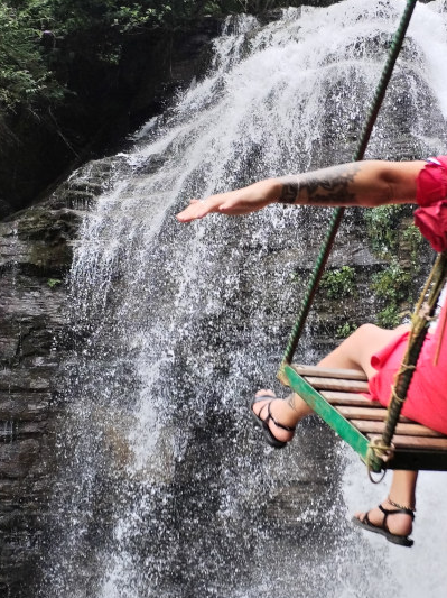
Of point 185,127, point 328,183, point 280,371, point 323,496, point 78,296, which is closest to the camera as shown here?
point 328,183

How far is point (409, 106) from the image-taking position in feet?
34.1

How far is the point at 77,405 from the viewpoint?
28.1ft

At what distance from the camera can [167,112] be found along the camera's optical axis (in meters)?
12.9

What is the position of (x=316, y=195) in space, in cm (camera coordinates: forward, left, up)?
(204, -21, 23)

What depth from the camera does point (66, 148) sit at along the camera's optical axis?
41.8 ft

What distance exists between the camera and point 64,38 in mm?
12791

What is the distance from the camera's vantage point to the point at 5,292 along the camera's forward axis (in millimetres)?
9051

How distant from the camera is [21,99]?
11030 mm

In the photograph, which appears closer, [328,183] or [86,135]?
[328,183]

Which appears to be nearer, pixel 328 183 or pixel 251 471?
pixel 328 183

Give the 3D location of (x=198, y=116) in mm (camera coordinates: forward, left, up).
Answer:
(12192, 300, 2388)

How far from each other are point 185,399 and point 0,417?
167 centimetres

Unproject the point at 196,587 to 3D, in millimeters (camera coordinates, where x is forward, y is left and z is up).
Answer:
(7693, 213, -2404)

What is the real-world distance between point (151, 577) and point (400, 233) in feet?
12.8

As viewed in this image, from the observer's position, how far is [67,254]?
30.6ft

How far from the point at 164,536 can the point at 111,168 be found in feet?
15.1

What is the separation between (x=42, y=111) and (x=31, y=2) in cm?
144

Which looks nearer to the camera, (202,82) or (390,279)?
(390,279)

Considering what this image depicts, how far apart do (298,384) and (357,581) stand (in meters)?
4.71

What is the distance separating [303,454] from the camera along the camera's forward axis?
25.4 ft

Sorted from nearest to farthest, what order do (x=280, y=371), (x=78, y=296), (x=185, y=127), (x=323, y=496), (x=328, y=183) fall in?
(x=328, y=183), (x=280, y=371), (x=323, y=496), (x=78, y=296), (x=185, y=127)

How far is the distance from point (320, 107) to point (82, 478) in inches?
203
